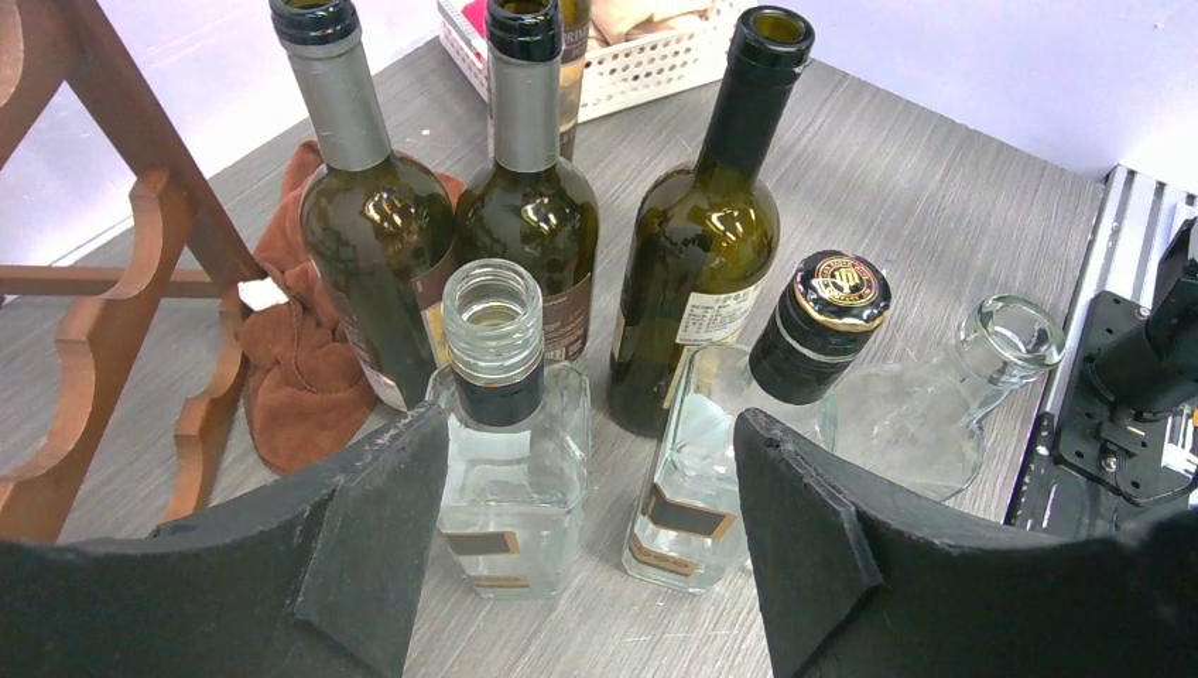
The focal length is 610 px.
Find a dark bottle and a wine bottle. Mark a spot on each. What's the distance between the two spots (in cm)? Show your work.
Dark bottle: at (376, 211), depth ≈ 27.5 cm
Wine bottle: at (705, 239), depth ≈ 28.7 cm
Offset in the image plane ≈ 15.1 cm
Depth offset = 28.7 - 27.5 = 1.2 cm
Total distance = sqrt(offset in the image plane^2 + depth offset^2) = sqrt(15.1^2 + 1.2^2) = 15.1 cm
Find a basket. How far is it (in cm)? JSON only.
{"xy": [646, 69], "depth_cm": 61.2}
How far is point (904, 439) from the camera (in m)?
0.240
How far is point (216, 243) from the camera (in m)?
0.405
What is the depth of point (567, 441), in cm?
22.7
